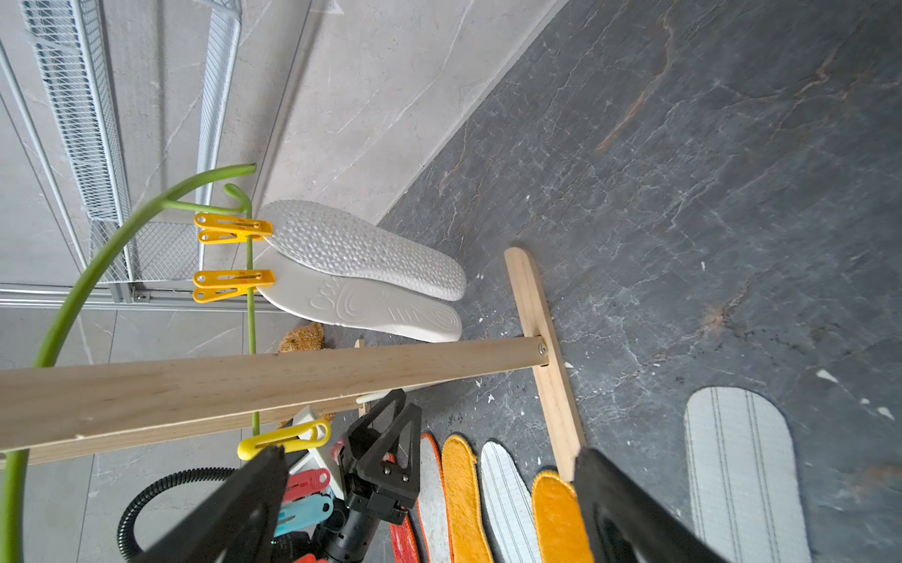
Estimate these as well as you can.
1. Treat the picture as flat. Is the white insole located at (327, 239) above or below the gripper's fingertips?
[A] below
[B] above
[B]
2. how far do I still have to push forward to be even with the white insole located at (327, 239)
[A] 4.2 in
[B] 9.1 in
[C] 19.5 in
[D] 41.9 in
[B]
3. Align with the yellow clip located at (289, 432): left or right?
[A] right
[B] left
[B]
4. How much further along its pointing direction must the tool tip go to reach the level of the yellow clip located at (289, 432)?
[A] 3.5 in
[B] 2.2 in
[A]
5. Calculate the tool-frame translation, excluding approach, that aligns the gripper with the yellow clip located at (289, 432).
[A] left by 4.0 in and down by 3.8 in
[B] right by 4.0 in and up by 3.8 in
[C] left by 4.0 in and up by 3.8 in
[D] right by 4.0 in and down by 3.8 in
[A]
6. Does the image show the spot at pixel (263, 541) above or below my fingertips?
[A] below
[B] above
[A]
